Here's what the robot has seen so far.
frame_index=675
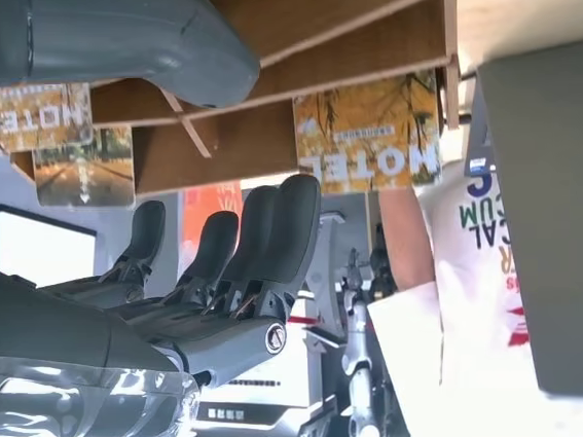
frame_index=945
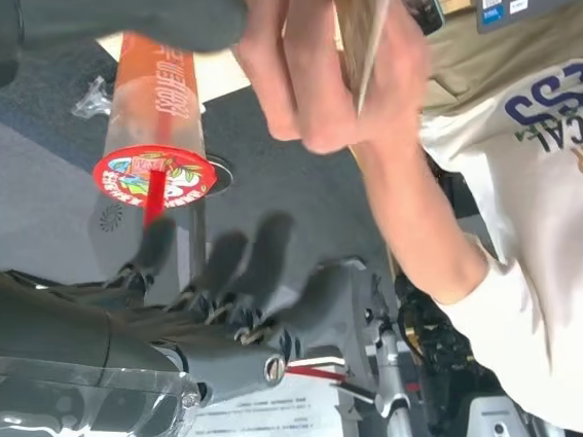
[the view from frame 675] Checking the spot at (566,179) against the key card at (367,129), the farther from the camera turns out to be the spot at (566,179).
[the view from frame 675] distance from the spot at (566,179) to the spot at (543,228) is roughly 38 mm
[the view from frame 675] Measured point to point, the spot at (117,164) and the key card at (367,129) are 111 mm apart.
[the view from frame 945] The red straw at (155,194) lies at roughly 326 mm from the camera.
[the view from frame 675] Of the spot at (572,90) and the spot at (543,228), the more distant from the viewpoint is the spot at (572,90).
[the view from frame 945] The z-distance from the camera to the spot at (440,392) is 1714 mm.
